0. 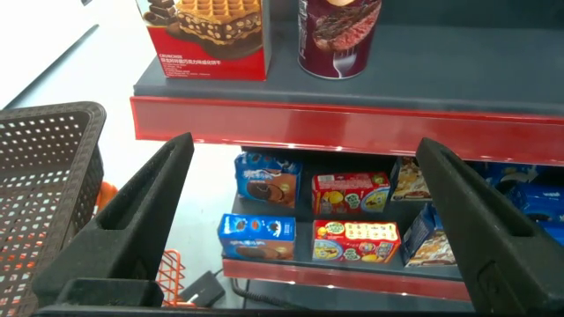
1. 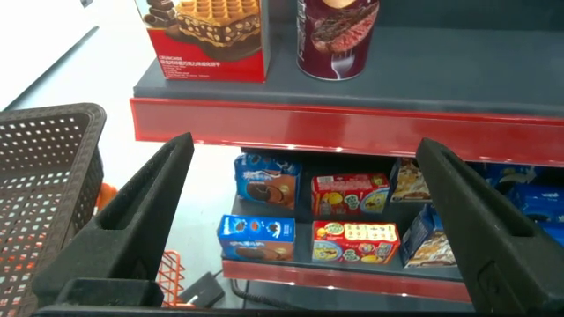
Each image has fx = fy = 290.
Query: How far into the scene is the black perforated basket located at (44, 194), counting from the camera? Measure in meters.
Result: 0.340
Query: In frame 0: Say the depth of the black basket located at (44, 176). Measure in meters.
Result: 0.353
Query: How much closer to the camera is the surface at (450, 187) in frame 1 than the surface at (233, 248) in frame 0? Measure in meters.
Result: 0.419
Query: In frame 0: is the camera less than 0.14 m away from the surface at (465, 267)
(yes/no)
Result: Yes.
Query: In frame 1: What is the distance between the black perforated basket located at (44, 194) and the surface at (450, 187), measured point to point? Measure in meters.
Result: 0.417
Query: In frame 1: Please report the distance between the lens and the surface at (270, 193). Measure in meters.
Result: 0.602
